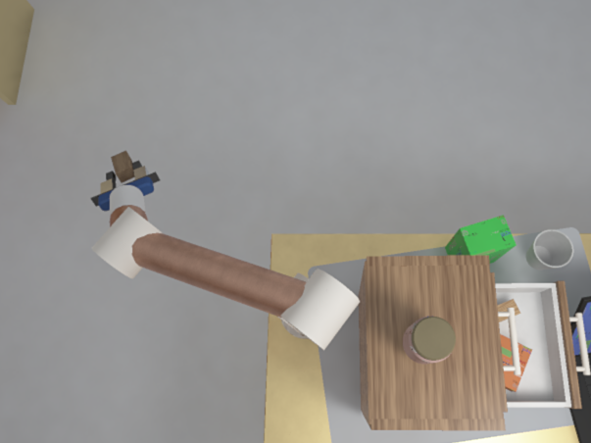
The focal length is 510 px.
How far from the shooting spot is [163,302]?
191.8cm

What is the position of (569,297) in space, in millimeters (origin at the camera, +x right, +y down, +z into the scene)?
(610, 168, 1098)

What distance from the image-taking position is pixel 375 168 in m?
2.000

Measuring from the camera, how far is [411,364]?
75.7 cm

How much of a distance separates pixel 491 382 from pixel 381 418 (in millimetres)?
171

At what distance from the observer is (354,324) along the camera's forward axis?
1124mm

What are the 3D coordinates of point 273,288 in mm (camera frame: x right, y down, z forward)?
(-31, 100, 762)

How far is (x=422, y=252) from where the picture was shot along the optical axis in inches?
45.60

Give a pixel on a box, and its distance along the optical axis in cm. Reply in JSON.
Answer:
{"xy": [482, 239], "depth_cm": 99.5}

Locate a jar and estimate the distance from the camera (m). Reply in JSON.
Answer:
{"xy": [429, 340], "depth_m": 0.668}

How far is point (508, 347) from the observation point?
87.9cm

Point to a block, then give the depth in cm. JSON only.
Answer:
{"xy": [123, 167], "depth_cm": 106.1}

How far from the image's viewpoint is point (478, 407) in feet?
2.395

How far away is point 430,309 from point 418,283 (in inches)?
1.72

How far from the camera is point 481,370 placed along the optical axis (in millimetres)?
744
